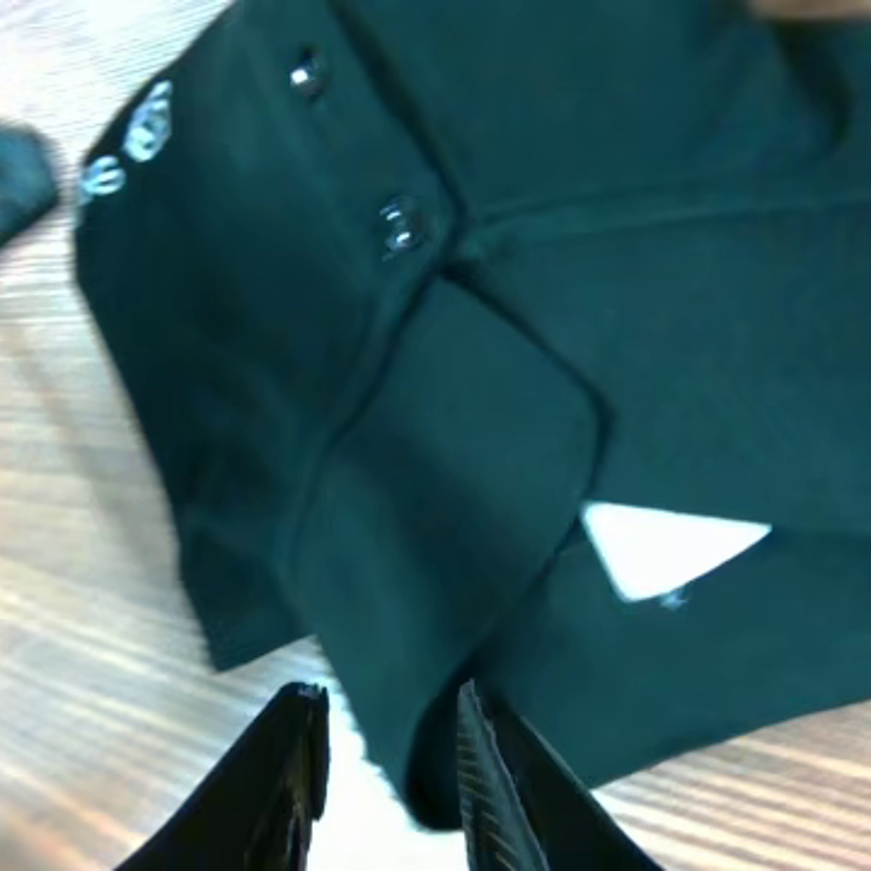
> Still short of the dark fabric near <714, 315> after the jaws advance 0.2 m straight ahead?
no
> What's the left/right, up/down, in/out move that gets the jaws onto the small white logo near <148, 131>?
0.069 m left, then 0.057 m up, then 0.163 m forward
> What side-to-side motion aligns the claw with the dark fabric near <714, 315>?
0.062 m right
